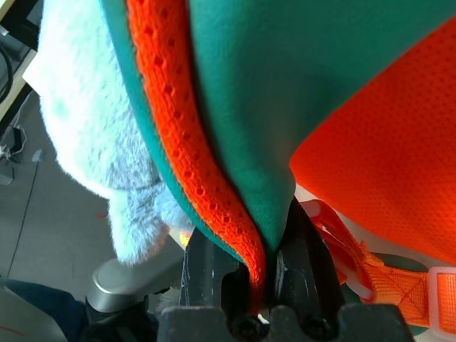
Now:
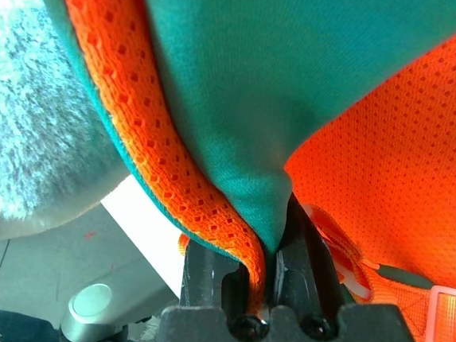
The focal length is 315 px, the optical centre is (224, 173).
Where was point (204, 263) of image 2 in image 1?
on the gripper
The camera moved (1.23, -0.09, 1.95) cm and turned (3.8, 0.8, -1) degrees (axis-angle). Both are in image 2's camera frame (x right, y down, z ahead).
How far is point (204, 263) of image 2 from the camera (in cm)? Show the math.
In image 1: it moves with the camera, so can't triangulate
Estimated depth ≈ 8.2 cm
